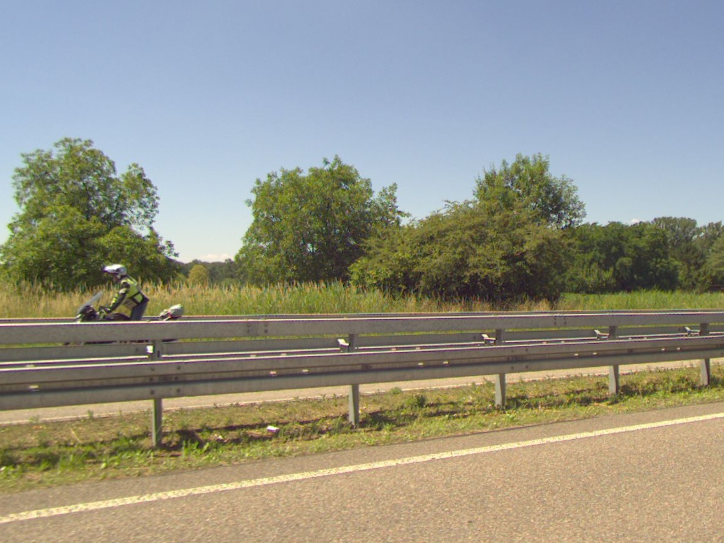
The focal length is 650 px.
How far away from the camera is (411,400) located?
7538 millimetres

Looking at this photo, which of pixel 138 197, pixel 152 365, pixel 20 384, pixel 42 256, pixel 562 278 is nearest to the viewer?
pixel 20 384

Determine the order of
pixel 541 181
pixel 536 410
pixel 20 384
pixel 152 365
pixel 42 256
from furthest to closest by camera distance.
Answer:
pixel 42 256 > pixel 541 181 > pixel 536 410 > pixel 152 365 > pixel 20 384

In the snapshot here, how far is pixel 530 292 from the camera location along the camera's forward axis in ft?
114

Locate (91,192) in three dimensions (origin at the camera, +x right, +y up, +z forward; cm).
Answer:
(-1955, 553, 4810)

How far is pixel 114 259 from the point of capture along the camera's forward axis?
4431 centimetres

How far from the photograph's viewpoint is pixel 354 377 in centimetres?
653

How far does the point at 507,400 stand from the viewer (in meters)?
7.89

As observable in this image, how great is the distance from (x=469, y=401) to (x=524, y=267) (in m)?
23.9

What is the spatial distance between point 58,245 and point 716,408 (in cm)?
4553

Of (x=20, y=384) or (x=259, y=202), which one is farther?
(x=259, y=202)

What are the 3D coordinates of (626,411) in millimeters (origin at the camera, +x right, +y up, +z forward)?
(2913, -1480, 7069)

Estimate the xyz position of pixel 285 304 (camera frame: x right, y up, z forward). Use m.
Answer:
(-2.77, -1.17, 23.84)

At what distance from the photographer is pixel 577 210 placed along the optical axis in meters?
34.3

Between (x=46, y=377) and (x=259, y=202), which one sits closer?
(x=46, y=377)

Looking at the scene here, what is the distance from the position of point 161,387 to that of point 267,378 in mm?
948

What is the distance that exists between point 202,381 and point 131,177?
160 feet

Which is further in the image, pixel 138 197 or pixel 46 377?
pixel 138 197

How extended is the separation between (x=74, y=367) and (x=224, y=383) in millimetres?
1262

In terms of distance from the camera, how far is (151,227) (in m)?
48.9

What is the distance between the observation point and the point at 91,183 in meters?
47.8

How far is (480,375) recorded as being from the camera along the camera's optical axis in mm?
8733

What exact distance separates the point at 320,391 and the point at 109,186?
44130 millimetres
